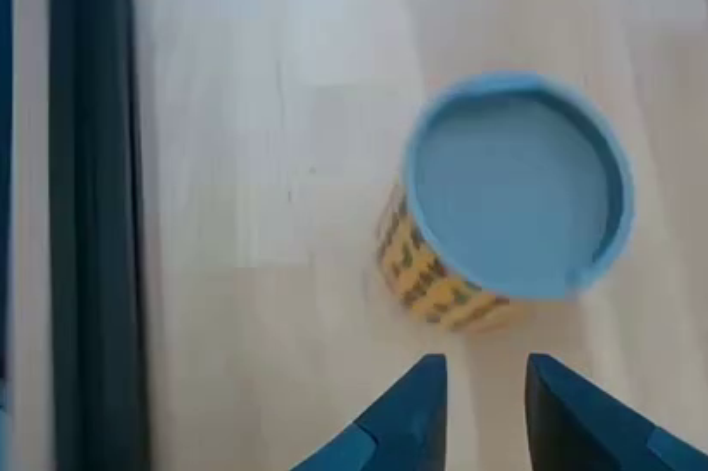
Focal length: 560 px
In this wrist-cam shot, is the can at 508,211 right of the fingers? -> yes
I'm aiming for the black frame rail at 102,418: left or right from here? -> left
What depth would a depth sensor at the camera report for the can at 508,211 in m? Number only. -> 0.151
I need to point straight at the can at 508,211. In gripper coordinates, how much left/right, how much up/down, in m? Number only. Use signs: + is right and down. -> [0.010, -0.021]
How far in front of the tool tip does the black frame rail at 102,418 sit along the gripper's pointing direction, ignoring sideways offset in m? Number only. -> 0.037
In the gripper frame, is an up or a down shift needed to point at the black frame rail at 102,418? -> down
